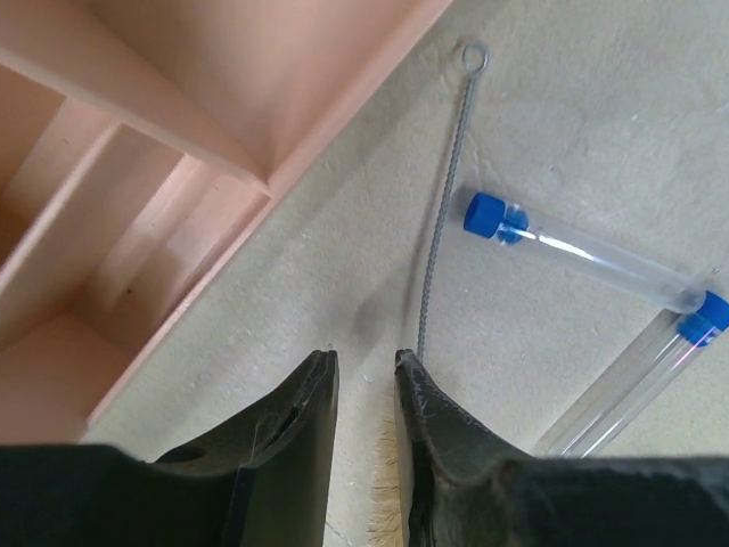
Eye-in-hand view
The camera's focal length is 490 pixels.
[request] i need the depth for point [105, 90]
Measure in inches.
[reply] Approx. 3.4 in.
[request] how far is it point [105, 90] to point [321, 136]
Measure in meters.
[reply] Approx. 0.041 m.
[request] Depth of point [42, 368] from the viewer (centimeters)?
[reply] Approx. 13.4 cm.
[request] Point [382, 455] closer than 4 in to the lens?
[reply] No.
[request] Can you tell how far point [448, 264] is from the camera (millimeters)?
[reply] Approx. 160 mm.
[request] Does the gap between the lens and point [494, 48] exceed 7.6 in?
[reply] No.
